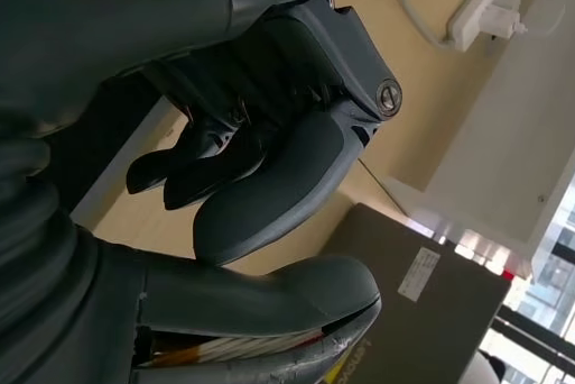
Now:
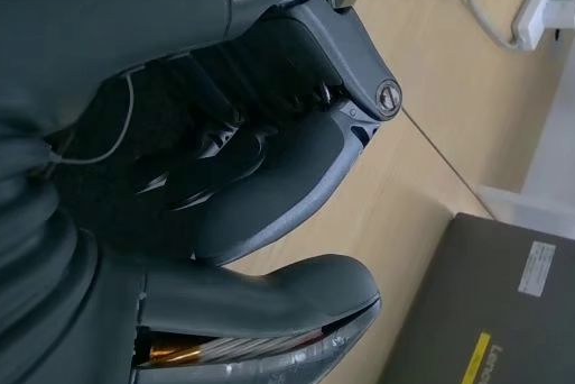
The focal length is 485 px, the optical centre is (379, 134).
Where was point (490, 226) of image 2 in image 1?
[384, 222]
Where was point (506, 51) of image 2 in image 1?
[436, 49]
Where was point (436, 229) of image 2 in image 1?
[334, 217]
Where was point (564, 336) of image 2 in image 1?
[429, 342]
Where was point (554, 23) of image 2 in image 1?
[489, 28]
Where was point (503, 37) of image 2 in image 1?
[435, 36]
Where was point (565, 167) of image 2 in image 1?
[474, 167]
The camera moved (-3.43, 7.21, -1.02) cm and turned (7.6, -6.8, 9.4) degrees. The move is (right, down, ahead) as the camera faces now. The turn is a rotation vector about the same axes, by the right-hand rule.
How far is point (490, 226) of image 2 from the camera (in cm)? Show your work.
In image 1: (384, 222)
Lens distortion: small
With the camera's turn undone = (384, 222) rotated by (-7.6, 6.8, -9.4) degrees = (463, 285)
Disparity in y = 285 - 226 = 59 px
Pixels from centre = 285 - 134 = 151 px
Depth = (focal length * move down - pixels from centre * move ahead) / disparity = (485 * 7.21 - 151 * (-1.02)) / 59 = (3496.85 - (-154.02)) / 59 = 3650.87 / 59 = 61.9 cm
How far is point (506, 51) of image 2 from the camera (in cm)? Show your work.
In image 1: (436, 49)
Lens distortion: small
With the camera's turn undone = (436, 49) rotated by (-7.6, 6.8, -9.4) degrees = (484, 100)
Disparity in y = 100 - 51 = 49 px
Pixels from centre = 100 - 134 = -34 px
Depth = (focal length * move down - pixels from centre * move ahead) / disparity = (485 * 7.21 - (-34) * (-1.02)) / 49 = (3496.85 - 34.68) / 49 = 3462.17 / 49 = 70.7 cm
